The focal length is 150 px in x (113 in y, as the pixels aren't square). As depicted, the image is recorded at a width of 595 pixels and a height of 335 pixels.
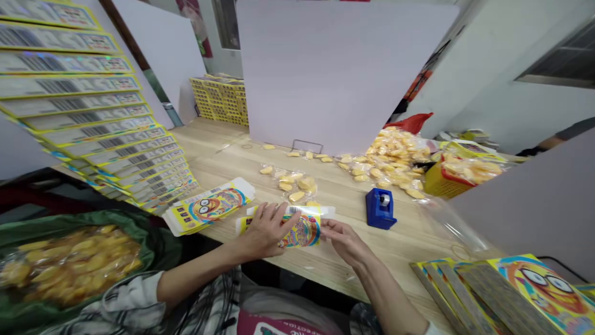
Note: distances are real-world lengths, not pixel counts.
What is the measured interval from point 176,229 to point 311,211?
1.099 ft

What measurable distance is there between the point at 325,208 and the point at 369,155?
485 mm

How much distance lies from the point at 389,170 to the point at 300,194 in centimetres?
43.3

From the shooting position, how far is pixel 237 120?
95.0 centimetres

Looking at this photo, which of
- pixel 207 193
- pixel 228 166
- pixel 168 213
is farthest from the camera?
pixel 228 166

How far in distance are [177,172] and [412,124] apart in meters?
1.473

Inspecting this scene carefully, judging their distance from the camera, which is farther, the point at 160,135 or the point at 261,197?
the point at 261,197

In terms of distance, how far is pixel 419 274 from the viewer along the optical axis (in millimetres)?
353

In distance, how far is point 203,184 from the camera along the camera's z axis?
53.7 centimetres

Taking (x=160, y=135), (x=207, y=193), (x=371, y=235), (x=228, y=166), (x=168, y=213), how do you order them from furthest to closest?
(x=228, y=166)
(x=207, y=193)
(x=371, y=235)
(x=168, y=213)
(x=160, y=135)

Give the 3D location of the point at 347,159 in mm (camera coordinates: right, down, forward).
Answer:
(227, -48, 687)

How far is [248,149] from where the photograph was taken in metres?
0.735

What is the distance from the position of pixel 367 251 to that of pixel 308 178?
1.082ft

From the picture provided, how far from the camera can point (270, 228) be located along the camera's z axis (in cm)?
29.3

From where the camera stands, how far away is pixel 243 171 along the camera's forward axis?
606 mm

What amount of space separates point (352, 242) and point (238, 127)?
3.167 feet

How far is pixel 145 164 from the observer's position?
1.153 feet

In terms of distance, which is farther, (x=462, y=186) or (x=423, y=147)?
(x=423, y=147)

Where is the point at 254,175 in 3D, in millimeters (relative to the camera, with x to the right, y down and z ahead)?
(-168, 44, 589)

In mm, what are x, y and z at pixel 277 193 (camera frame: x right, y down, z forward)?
(-70, 119, 513)

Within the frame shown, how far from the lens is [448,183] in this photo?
1.790 feet

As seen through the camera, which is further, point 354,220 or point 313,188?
point 313,188

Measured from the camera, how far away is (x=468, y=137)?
1914 mm
